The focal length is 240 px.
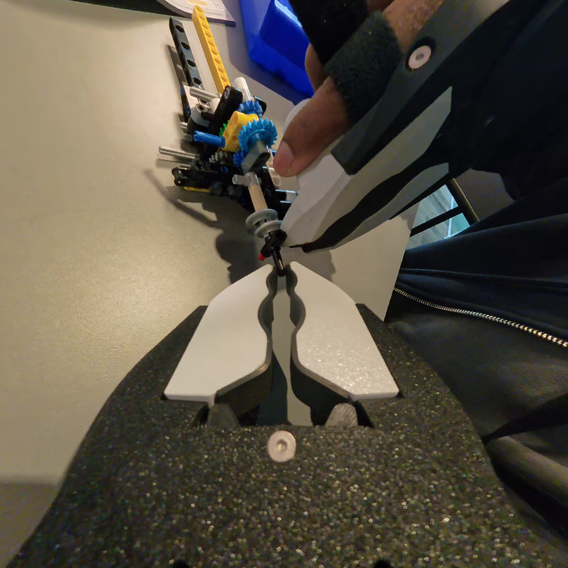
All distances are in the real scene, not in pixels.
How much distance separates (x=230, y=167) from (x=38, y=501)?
0.170 meters

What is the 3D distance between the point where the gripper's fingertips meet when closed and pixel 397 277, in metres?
0.214

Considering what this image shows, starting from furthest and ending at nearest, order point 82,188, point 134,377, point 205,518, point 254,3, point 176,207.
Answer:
1. point 254,3
2. point 176,207
3. point 82,188
4. point 134,377
5. point 205,518

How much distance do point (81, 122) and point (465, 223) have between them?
3.382 m

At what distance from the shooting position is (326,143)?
0.105 meters

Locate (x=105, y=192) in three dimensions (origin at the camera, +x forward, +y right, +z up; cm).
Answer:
(12.7, -9.5, 4.9)

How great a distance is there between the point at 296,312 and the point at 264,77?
26.8 cm

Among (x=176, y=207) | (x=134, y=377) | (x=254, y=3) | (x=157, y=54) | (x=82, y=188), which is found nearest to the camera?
(x=134, y=377)

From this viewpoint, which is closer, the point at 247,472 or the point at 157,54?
the point at 247,472

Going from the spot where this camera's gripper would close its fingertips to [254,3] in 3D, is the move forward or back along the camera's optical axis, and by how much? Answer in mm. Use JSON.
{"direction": "forward", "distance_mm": 78}

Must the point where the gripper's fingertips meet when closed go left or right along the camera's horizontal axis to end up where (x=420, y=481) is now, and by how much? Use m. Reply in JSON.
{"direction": "right", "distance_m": 0.026}

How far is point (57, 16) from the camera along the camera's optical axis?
14.1 cm

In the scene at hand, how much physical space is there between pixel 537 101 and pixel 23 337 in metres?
0.236

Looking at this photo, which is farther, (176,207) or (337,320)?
(176,207)

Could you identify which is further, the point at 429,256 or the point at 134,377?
the point at 429,256

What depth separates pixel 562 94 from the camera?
107mm

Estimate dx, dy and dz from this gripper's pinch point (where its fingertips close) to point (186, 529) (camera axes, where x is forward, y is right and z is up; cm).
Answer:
(-10.5, -1.5, -5.0)

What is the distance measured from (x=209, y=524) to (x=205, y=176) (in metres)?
0.150

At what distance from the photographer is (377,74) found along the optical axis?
0.274ft

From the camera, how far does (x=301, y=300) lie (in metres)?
0.097

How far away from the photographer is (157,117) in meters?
0.160

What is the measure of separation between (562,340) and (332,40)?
0.753ft

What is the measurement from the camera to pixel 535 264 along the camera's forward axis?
205mm

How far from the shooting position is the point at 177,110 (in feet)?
0.560

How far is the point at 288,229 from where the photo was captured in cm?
12.5

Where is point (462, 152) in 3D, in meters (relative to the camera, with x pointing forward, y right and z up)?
(0.119, 0.089, 0.066)

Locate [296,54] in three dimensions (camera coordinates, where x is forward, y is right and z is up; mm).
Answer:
(228, 12, 220)
